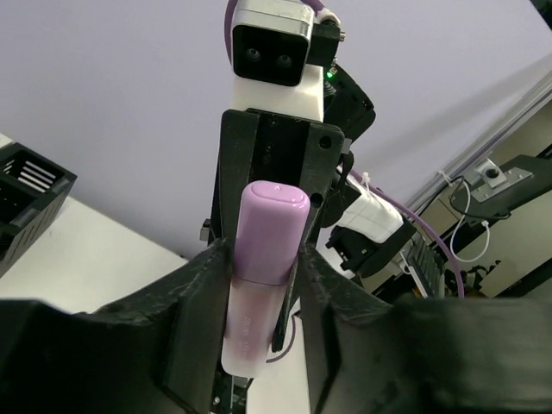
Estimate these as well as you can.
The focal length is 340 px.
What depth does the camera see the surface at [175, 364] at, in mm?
73 mm
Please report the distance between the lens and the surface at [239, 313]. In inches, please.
5.7 in
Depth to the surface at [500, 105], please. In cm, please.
71.7 cm
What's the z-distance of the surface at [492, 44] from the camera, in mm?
653 mm
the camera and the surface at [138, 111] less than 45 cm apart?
no
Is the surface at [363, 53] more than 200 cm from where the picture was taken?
no
